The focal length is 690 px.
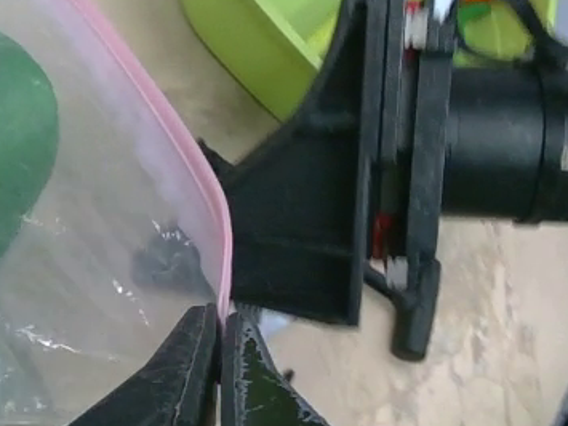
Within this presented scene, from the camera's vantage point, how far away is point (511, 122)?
224mm

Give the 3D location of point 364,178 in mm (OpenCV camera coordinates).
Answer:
(23, -10, 202)

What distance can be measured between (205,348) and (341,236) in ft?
0.339

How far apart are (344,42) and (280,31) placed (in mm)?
181

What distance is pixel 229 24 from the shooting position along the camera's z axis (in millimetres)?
396

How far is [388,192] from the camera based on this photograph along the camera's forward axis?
0.704ft

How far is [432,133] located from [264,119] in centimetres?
25.3

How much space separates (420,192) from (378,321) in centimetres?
26.6

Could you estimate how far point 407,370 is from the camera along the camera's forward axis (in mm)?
466

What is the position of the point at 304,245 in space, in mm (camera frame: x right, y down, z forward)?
(6, 10, 217)

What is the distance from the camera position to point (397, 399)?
454 mm

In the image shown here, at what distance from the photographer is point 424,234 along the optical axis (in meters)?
0.218

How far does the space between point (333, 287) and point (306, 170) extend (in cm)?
3.7

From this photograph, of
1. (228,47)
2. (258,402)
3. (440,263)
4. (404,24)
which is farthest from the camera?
(440,263)

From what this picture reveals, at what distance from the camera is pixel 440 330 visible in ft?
1.641

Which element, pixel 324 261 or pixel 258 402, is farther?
pixel 324 261

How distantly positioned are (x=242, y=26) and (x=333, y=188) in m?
0.205

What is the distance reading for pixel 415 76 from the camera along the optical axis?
20.8cm

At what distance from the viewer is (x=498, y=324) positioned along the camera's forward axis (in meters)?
0.544

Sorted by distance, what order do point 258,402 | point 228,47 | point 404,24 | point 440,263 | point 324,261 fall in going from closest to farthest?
1. point 258,402
2. point 404,24
3. point 324,261
4. point 228,47
5. point 440,263

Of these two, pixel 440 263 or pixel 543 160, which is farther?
pixel 440 263

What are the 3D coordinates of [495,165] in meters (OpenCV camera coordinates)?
(0.068, -0.015, 0.227)

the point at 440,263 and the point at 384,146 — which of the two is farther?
the point at 440,263
